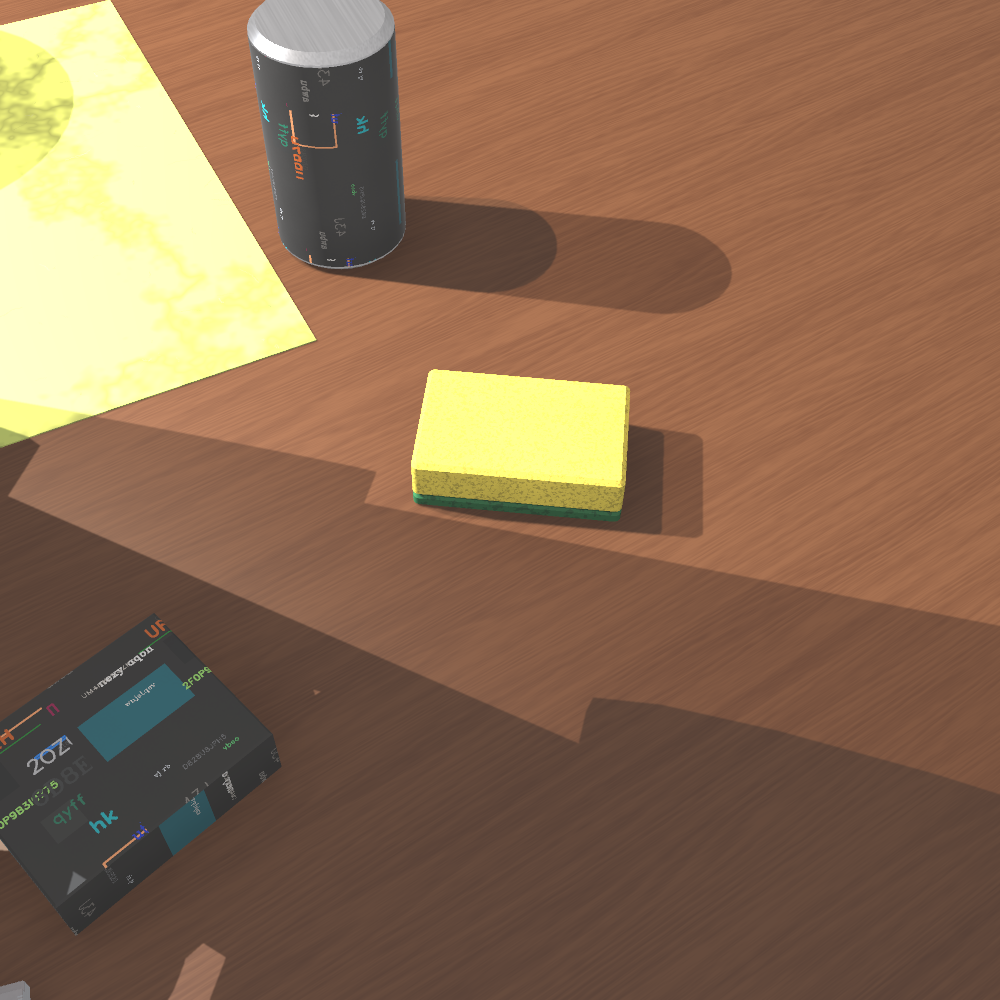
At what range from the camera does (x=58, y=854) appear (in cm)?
40.2

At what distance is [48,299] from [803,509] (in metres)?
0.38

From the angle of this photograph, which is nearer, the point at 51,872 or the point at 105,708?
the point at 51,872

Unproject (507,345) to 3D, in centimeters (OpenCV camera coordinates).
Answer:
(0.4, -7.5, 59.2)

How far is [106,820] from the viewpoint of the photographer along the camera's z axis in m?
0.41

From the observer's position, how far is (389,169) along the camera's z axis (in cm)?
59.1

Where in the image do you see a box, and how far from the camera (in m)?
[123,769], 0.421 m

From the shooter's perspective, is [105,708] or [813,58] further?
[813,58]

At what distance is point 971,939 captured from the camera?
417 millimetres

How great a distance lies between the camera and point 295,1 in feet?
1.82

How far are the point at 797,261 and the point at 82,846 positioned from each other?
0.44m

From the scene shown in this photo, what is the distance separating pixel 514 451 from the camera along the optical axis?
51.5cm

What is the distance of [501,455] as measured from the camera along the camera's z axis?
1.685 feet

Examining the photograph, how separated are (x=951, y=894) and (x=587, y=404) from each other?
0.24 meters

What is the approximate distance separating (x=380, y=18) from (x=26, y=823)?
367 mm

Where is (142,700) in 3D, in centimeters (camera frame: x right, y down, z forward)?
(-12.8, 7.2, 43.8)

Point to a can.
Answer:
[331, 127]

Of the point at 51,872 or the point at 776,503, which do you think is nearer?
the point at 51,872

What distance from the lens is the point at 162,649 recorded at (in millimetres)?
451
